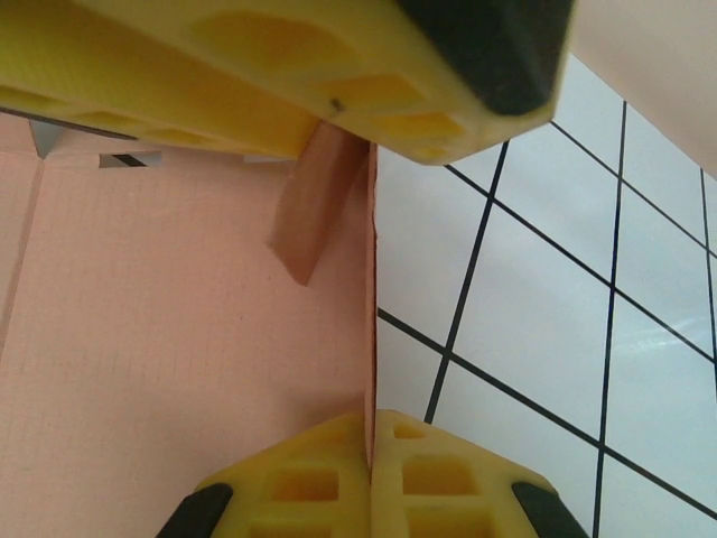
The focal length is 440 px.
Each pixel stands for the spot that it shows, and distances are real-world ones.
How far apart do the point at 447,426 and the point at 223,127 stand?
15.5cm

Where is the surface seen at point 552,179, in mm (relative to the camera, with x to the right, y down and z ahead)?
(125, -60, 283)

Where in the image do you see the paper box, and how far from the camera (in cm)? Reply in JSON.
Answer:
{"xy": [180, 325], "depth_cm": 13.4}

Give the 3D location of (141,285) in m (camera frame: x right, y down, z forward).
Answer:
(-0.067, 0.004, 0.136)

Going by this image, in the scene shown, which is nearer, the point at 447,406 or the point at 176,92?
the point at 176,92

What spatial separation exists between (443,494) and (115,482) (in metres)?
0.094

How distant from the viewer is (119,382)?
12.7cm

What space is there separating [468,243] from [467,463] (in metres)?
0.171

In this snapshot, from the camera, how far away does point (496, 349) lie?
0.213 metres

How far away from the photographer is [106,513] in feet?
0.379

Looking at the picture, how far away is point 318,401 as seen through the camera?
12.0cm

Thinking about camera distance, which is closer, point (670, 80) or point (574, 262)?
point (574, 262)

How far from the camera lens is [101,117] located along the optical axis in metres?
0.067

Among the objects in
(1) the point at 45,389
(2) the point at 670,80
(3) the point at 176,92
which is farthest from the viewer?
(2) the point at 670,80

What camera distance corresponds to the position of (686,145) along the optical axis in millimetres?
394

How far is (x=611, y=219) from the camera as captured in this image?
0.299 m

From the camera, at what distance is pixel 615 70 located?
37.7 centimetres

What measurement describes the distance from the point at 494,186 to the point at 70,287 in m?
0.213
